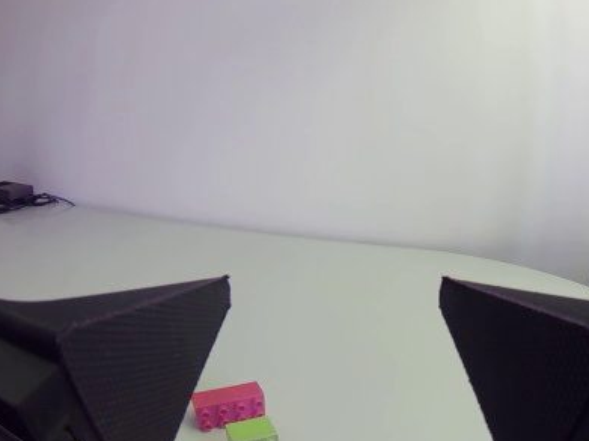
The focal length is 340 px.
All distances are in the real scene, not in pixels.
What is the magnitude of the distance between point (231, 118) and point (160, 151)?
22.3cm

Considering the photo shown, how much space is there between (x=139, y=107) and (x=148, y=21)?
0.244 metres

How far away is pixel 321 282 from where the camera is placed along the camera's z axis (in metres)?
0.570

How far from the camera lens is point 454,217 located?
29.46 inches

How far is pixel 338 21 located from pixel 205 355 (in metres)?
0.780

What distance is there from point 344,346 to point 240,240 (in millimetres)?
430

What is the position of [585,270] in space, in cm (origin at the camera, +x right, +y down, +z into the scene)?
(80.4, 15.9, 70.1)

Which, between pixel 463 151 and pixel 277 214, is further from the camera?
pixel 277 214

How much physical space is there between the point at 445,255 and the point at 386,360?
43.1cm

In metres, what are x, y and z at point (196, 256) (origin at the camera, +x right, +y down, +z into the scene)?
(-0.192, 0.071, 0.650)

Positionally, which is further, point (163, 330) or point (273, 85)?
point (273, 85)

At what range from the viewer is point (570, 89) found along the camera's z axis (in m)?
0.600

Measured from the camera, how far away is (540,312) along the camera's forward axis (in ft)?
0.184

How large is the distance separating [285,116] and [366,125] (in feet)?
0.618

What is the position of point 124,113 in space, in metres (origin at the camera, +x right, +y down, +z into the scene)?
(-0.489, -0.288, 0.852)

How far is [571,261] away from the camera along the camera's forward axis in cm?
70.5

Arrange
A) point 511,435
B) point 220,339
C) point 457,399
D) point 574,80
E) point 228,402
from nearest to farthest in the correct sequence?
point 511,435 → point 228,402 → point 457,399 → point 220,339 → point 574,80

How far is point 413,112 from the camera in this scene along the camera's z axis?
2.323 ft

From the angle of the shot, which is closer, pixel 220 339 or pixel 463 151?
pixel 220 339

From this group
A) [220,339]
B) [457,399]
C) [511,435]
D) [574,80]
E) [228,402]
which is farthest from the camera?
[574,80]

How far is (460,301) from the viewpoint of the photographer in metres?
0.092

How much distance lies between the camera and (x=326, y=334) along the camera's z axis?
418 mm

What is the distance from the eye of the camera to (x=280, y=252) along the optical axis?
70.8 centimetres
